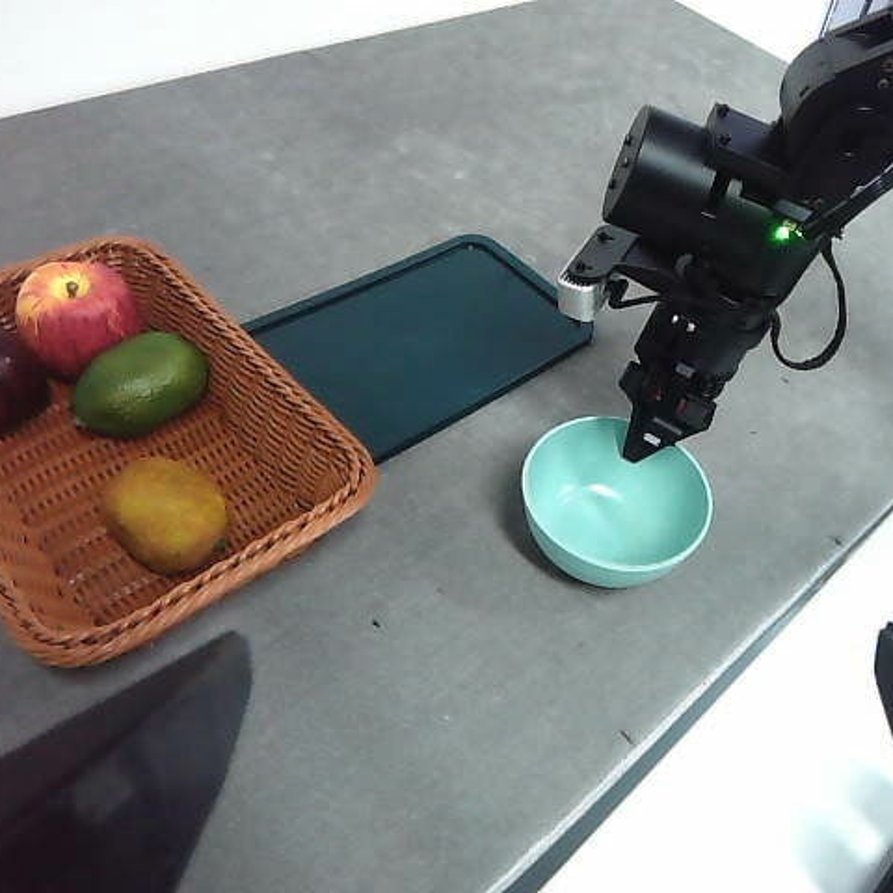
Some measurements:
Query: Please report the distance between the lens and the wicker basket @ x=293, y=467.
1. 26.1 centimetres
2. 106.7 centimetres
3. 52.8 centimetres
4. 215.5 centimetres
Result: 3.
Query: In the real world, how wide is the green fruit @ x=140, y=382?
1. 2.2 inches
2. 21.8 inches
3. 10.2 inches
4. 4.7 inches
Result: 1.
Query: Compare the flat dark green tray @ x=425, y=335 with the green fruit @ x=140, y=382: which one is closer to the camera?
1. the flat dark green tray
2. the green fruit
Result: 2.
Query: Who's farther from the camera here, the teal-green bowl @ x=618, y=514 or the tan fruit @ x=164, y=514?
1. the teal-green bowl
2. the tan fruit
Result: 1.
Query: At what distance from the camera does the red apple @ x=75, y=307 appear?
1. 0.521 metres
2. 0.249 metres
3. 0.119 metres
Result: 1.
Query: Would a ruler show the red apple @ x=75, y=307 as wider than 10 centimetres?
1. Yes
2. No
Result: 2.
